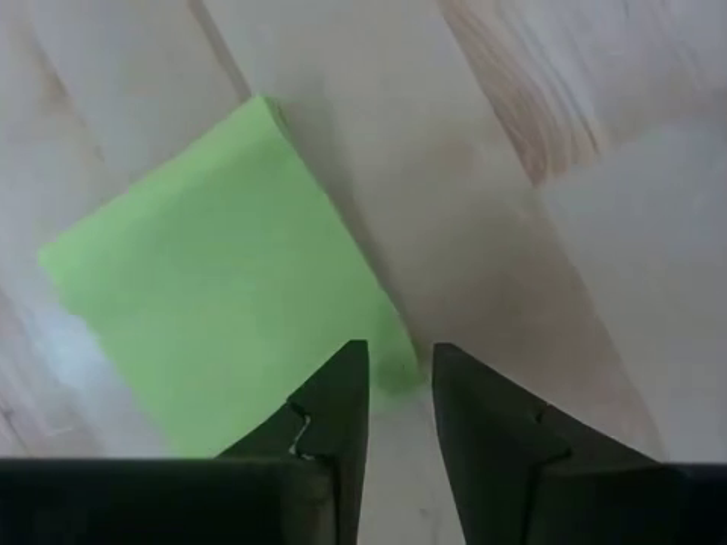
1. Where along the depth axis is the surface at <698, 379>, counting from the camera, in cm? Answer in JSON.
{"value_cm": 10.1}
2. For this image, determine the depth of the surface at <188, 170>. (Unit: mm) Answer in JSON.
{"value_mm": 113}
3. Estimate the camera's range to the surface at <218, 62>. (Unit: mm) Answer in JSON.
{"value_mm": 113}
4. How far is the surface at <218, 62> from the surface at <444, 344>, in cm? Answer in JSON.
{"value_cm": 8.2}
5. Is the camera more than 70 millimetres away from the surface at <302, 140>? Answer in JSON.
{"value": true}
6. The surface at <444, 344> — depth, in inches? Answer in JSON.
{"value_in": 4.1}
